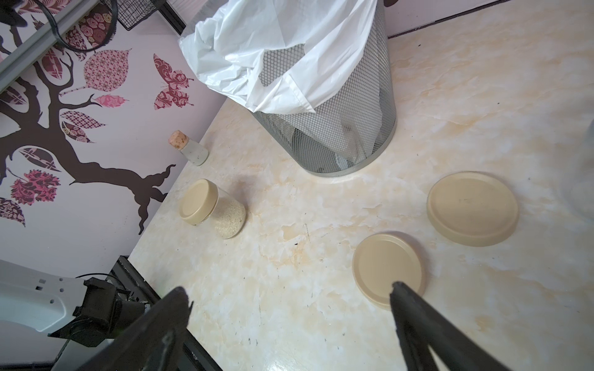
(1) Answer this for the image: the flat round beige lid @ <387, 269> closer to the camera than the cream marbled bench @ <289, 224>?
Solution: Yep.
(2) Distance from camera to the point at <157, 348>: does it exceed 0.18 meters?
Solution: Nope.
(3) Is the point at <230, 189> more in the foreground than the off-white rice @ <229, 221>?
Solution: Nope.
